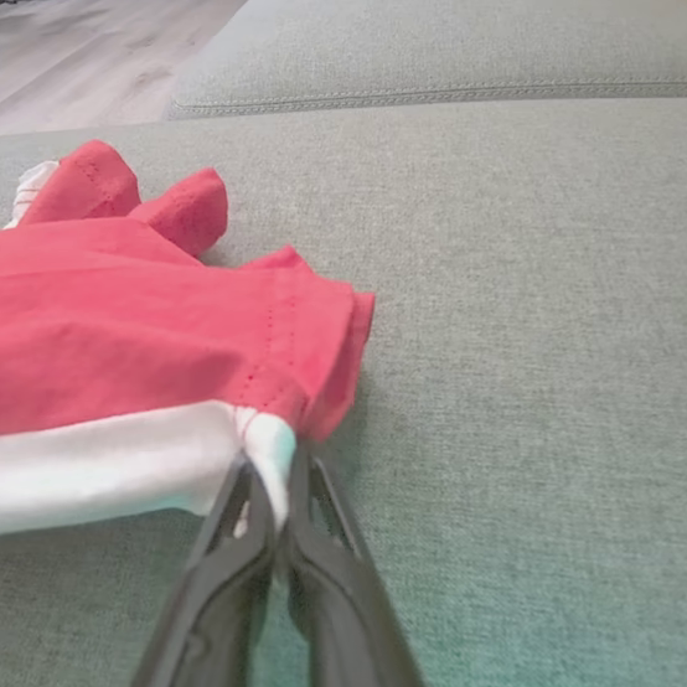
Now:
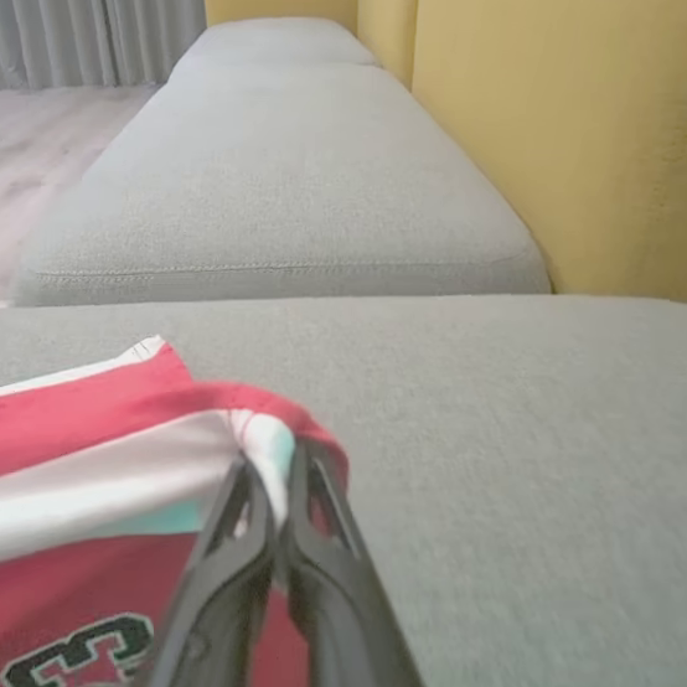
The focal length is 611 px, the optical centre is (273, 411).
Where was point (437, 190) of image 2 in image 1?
[650, 6]
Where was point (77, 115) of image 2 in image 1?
[203, 7]
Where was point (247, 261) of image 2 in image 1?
[423, 82]
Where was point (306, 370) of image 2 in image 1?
[538, 140]
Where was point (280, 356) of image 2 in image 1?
[500, 131]
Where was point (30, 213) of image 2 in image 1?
[159, 103]
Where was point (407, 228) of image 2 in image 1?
[618, 42]
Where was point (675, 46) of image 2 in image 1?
out of view
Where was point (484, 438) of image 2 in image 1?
out of view
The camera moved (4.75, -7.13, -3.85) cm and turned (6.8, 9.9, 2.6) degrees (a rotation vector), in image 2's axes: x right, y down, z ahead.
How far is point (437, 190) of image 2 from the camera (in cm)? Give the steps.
Same point in image 1: (650, 6)
Lens distortion: too large to triangulate
Depth by eye ≈ 68.1 cm
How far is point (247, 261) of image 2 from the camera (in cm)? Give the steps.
Same point in image 1: (423, 82)
Lens distortion: small
With the camera's turn undone = (423, 82) rotated by (-6.8, -9.9, -2.6) degrees = (297, 173)
Shift in y = 173 - 261 = -88 px
Pixels from centre = 173 - 411 = -238 px
Depth = (focal length · move down - pixels from centre · move ahead) / shift = (611 · (-7.13) - (-238) · (-3.85)) / (-88) = (-4356.43 - 916.3) / (-88) = -5272.73 / (-88) = 59.9 cm
